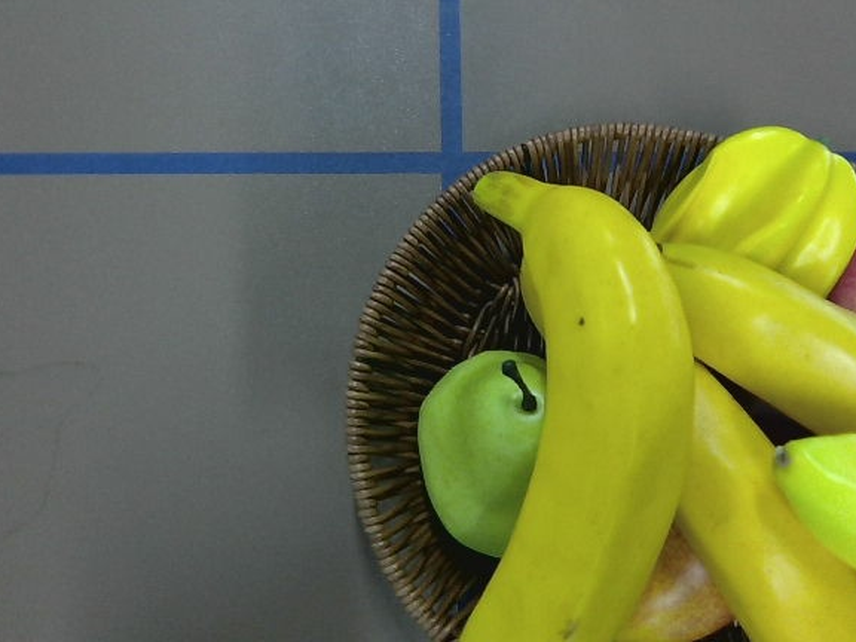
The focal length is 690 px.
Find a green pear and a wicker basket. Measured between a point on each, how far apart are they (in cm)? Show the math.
Green pear: at (480, 415), depth ≈ 22.1 cm
Wicker basket: at (445, 303), depth ≈ 28.8 cm
Difference in the image plane ≈ 3.6 cm
Depth difference = 28.8 − 22.1 = 6.7 cm
Distance = √(difference in the image plane² + depth difference²) = √(3.6² + 6.7²) = 7.6 cm
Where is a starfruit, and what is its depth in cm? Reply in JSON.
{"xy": [772, 196], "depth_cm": 23.3}
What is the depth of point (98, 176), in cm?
30.9
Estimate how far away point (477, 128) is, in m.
0.323
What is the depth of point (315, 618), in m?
0.281
